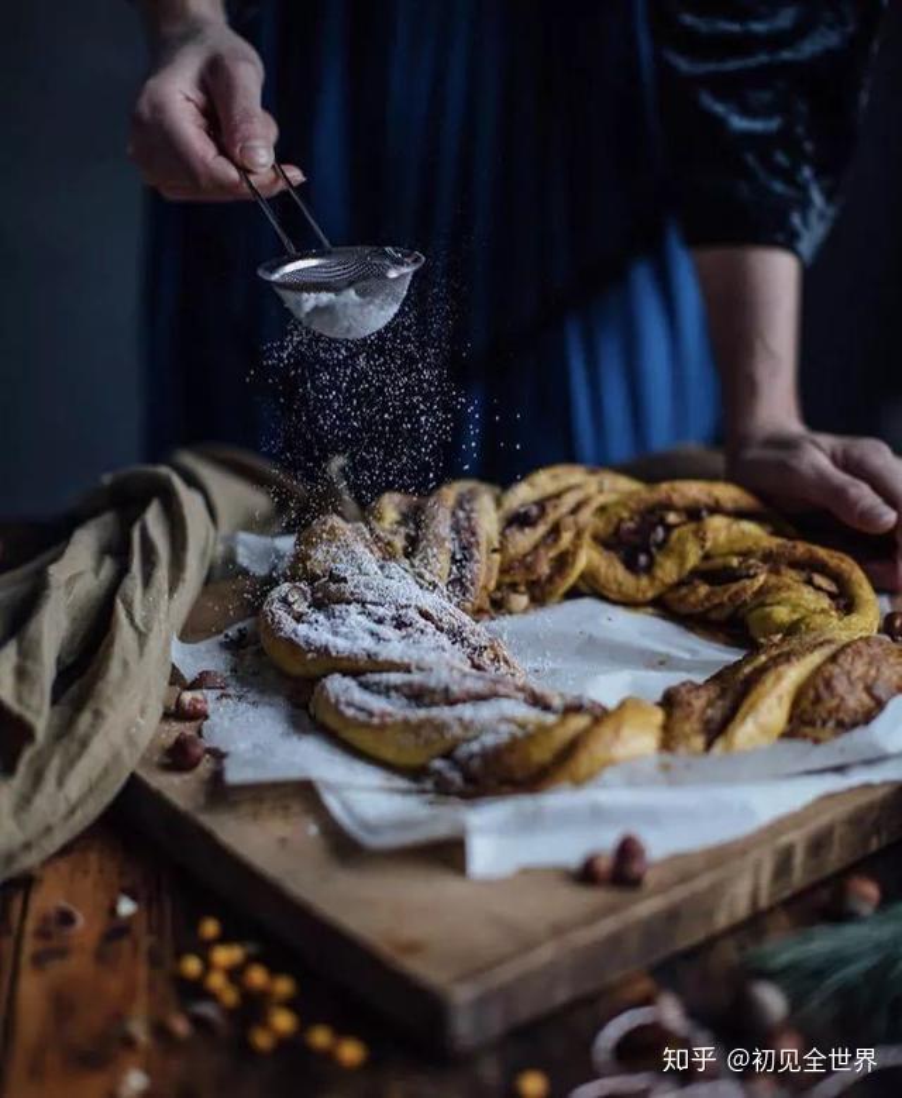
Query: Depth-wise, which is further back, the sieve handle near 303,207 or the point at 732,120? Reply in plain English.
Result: Seen from the camera, of the sieve handle near 303,207 and the point at 732,120 the further one is the point at 732,120.
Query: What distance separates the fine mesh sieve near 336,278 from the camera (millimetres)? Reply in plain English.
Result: Relative to the camera, the fine mesh sieve near 336,278 sits at a depth of 1081 millimetres.
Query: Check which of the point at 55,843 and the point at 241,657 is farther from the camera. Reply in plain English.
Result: Of the point at 55,843 and the point at 241,657, the more remote from the camera is the point at 241,657.
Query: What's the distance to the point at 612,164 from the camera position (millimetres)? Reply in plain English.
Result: Along the camera's viewing axis, the point at 612,164 is 1423 millimetres out.
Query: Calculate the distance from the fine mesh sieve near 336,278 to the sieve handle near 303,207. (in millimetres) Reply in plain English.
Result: The 3D distance between the fine mesh sieve near 336,278 and the sieve handle near 303,207 comes to 48 millimetres.
